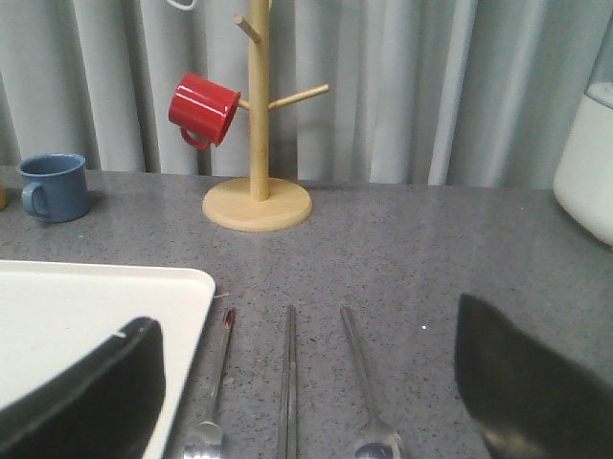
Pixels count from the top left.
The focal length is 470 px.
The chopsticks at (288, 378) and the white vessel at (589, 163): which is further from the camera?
The white vessel
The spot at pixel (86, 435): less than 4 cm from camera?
No
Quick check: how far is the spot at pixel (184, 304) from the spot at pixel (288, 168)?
Roughly 34.2 cm
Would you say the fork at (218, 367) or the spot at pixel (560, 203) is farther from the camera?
The spot at pixel (560, 203)
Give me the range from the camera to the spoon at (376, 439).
Roughly 33.5 cm
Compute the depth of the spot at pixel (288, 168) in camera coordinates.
Roughly 74.1 cm
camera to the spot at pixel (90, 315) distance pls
Roughly 43.6 cm
